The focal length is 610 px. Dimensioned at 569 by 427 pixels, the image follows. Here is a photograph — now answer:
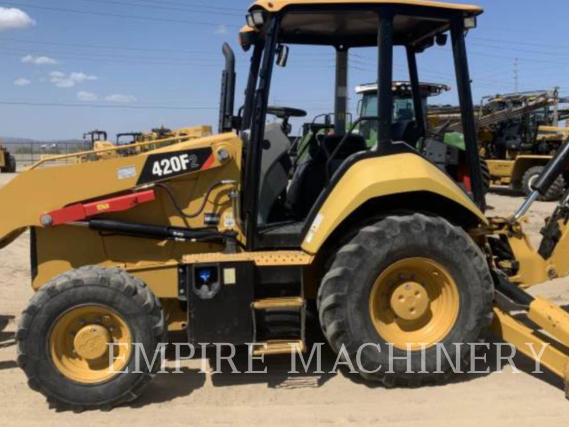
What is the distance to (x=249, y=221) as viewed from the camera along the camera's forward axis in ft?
14.4

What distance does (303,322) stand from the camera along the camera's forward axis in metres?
4.25

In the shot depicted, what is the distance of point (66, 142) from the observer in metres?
48.7

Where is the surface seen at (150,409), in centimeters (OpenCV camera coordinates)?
(-87, 127, 406)

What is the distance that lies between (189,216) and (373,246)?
134 cm

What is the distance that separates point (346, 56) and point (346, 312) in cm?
224

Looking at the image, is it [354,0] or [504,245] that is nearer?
[354,0]

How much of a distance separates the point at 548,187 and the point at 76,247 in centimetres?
379

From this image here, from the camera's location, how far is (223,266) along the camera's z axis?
4180mm

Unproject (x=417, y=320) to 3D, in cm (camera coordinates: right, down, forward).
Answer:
(96, 77, 440)

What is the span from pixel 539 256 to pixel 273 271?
2237 millimetres

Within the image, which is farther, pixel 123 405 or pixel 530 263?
pixel 530 263

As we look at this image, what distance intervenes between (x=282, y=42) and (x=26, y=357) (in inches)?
117

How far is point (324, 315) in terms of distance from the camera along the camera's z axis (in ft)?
13.8

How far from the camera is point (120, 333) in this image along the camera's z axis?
13.6ft

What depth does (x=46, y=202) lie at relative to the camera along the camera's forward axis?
428cm

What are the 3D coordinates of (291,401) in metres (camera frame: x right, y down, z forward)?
(0.05, 1.26, 4.14)

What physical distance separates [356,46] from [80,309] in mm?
2994

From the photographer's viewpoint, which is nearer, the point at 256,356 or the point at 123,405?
the point at 123,405

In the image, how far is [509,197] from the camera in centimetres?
1714

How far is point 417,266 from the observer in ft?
14.1
